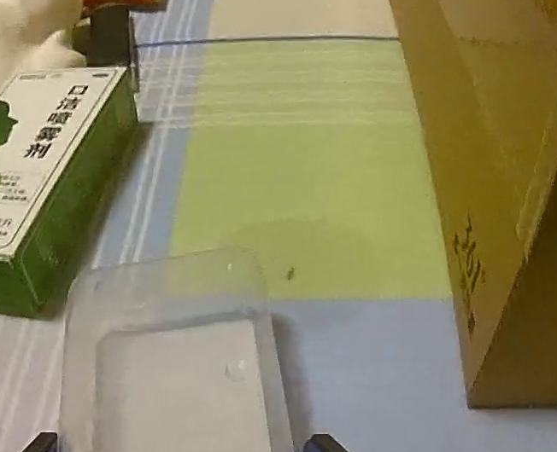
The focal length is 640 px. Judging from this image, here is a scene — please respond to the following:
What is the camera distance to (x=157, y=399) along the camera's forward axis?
6.85 inches

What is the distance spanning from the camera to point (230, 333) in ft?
0.626

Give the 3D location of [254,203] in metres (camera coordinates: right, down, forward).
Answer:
(-0.009, -0.009, 0.244)

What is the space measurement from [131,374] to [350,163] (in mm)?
127

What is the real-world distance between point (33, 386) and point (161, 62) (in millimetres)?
192

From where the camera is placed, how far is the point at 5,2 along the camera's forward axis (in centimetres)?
28.8

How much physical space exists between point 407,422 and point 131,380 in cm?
8.1

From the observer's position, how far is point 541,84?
0.120 metres

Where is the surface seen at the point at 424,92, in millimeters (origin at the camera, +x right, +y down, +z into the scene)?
(62, -57, 264)

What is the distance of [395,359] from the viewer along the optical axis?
19.2 centimetres

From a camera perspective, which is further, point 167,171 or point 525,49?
point 167,171

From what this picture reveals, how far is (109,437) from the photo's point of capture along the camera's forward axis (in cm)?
16.4

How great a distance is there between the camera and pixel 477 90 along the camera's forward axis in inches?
6.76

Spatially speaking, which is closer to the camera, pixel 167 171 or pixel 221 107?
pixel 167 171

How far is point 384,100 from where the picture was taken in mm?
292

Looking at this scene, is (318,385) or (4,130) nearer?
(318,385)

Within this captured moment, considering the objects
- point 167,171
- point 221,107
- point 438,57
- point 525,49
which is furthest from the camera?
point 221,107

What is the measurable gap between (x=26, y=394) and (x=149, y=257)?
0.067m

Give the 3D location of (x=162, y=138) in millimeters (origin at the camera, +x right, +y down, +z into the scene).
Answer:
(-50, -39, 275)

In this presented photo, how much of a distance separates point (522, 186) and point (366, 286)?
86 mm

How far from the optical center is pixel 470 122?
18.3 centimetres

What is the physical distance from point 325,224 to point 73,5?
18.8 centimetres

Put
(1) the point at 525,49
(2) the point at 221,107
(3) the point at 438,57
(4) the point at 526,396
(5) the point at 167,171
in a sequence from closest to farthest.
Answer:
(1) the point at 525,49 < (4) the point at 526,396 < (3) the point at 438,57 < (5) the point at 167,171 < (2) the point at 221,107
